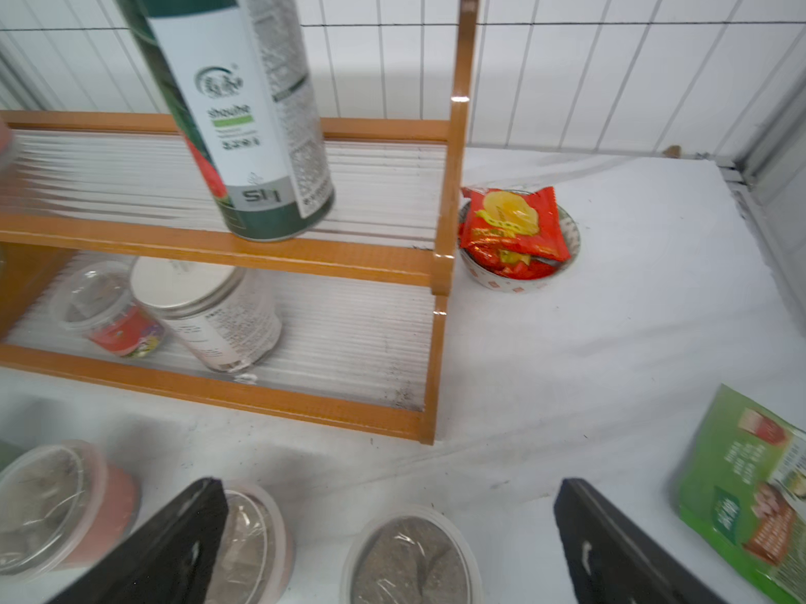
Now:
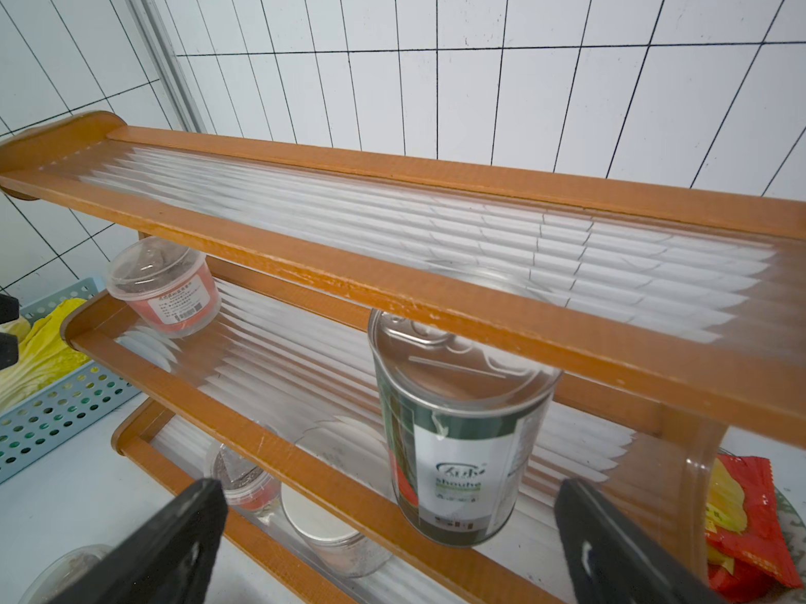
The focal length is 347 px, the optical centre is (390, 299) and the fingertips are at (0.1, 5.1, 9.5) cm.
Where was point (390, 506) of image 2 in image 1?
[224, 233]
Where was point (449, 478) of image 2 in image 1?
[217, 103]
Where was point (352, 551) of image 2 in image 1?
[226, 327]
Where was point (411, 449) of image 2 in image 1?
[184, 105]
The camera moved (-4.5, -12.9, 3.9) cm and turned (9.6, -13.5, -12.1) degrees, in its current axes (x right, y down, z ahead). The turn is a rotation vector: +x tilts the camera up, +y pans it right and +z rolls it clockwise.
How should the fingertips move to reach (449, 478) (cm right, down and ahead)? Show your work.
Same point in image 1: (217, 103)
Lens distortion: small, but non-square pixels can throw off triangulation
Depth ~ 14.3 cm
Right of the camera ~ 2.5 cm
Down from the camera ~ 6.9 cm
Offset = (right, down, depth) - fingertips = (2.5, 6.9, 14.3) - (0.1, 5.1, 9.5) = (2.4, 1.8, 4.8) cm
Between the fingers? no
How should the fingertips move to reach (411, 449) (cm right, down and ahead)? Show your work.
Same point in image 1: (184, 105)
Lens distortion: small
Without the rotation = (184, 105) rotated by (-9.6, 13.5, 12.1) degrees = (324, 164)
Disparity in y = 164 - 449 = -285 px
Pixels from centre = 164 - 299 = -135 px
Depth = (focal length * move down - pixels from centre * move ahead) / disparity = (347 * (-12.9) - (-135) * 3.9) / (-285) = (-4476.3 - (-526.5)) / (-285) = -3949.8 / (-285) = 13.9 cm
Right of the camera ~ 0.9 cm
Down from the camera ~ 5.6 cm
Offset = (right, down, depth) - fingertips = (0.9, 5.6, 13.9) - (0.1, 5.1, 9.5) = (0.8, 0.5, 4.4) cm
Between the fingers? no
